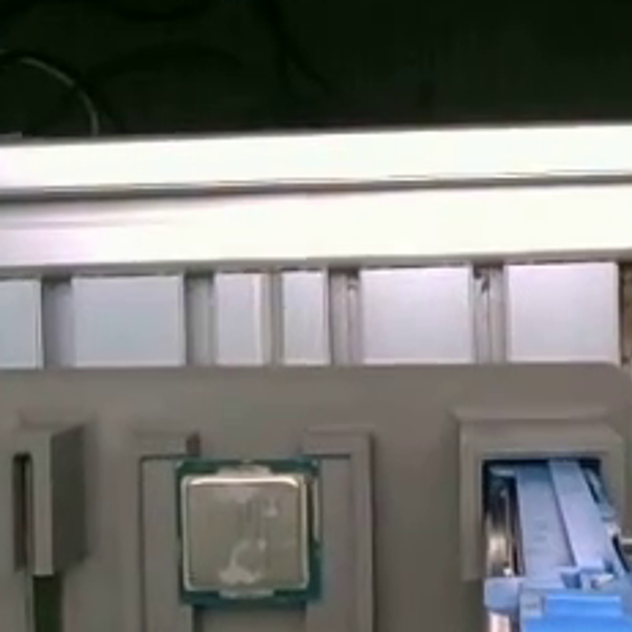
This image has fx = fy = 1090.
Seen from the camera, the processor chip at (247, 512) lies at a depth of 28 cm.
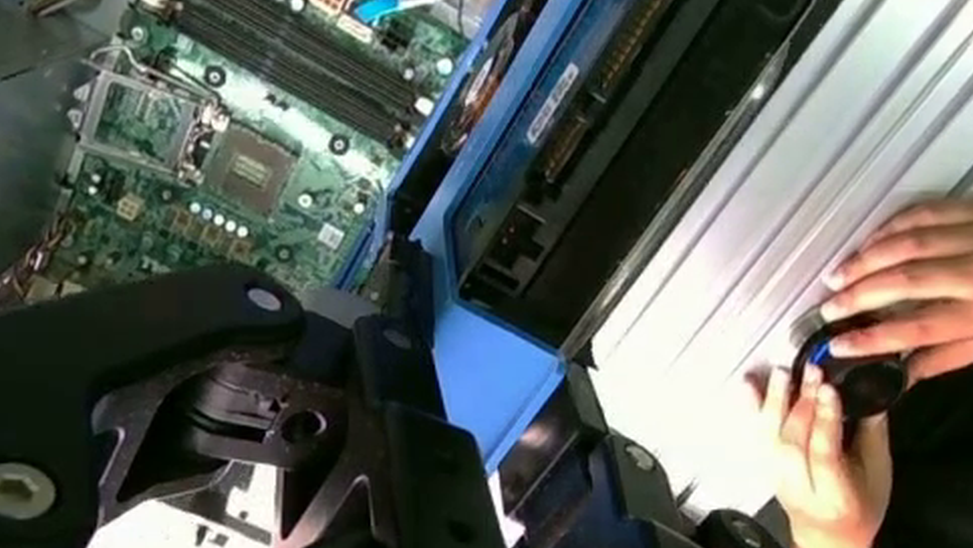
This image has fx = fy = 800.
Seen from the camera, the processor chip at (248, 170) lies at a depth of 45 cm.
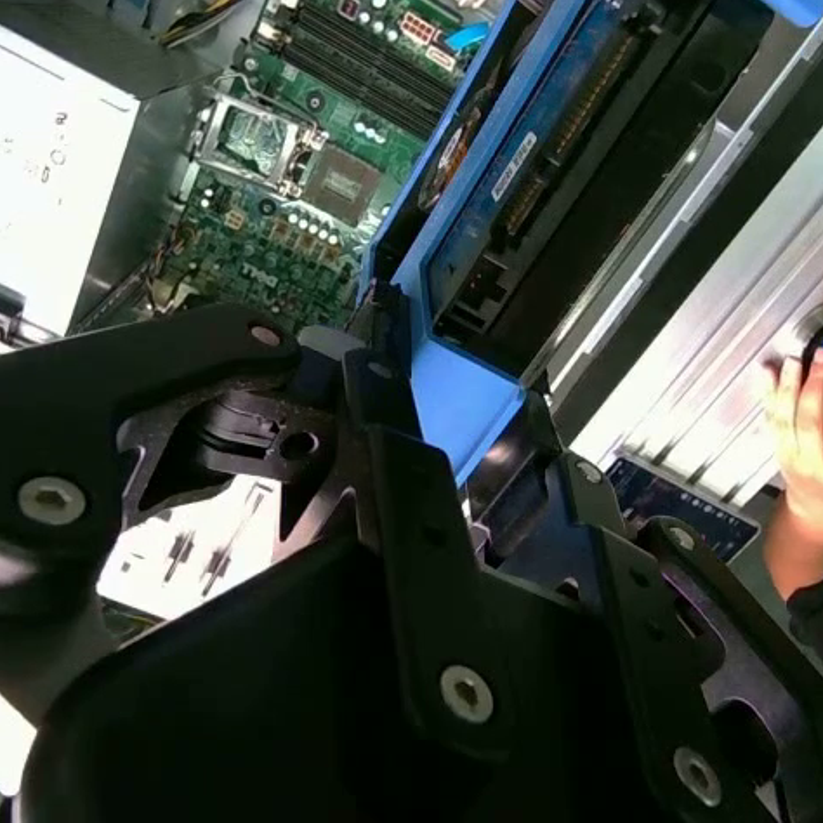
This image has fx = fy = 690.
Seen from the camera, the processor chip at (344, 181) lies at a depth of 44 cm.
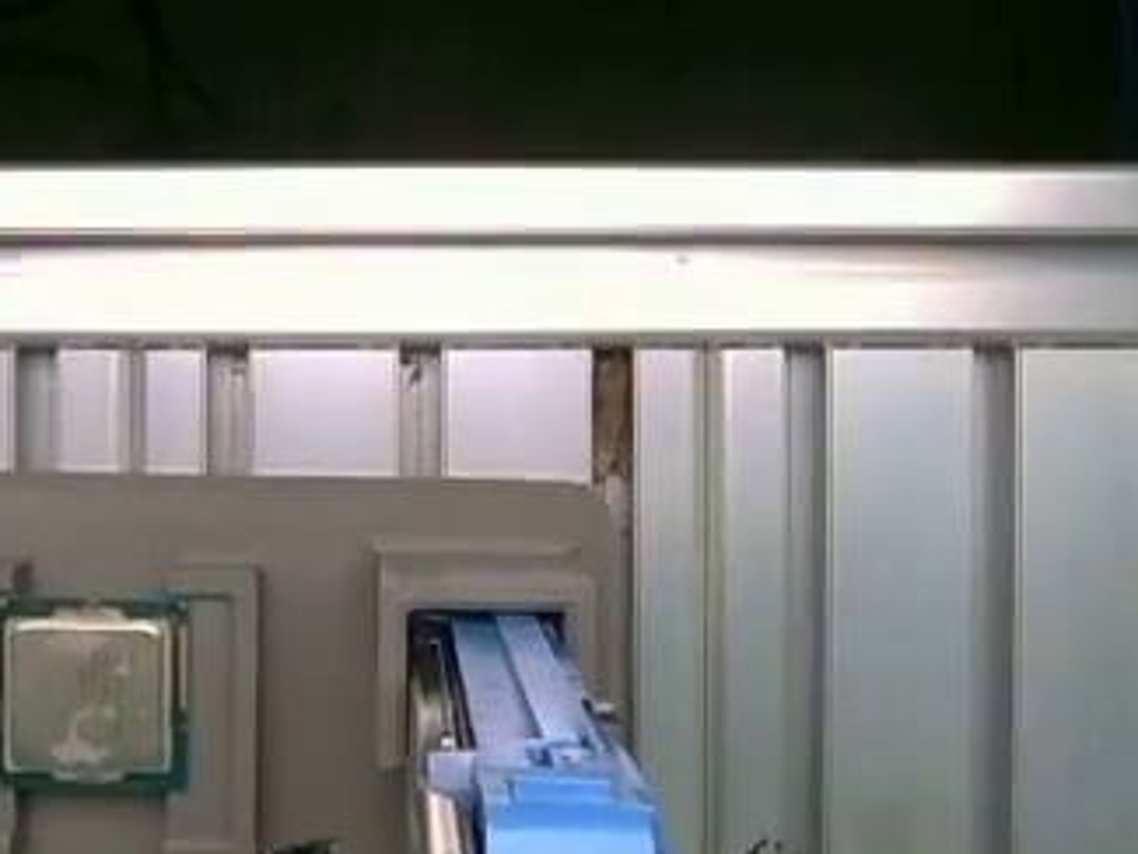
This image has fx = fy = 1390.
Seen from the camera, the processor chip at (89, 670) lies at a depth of 27 cm.
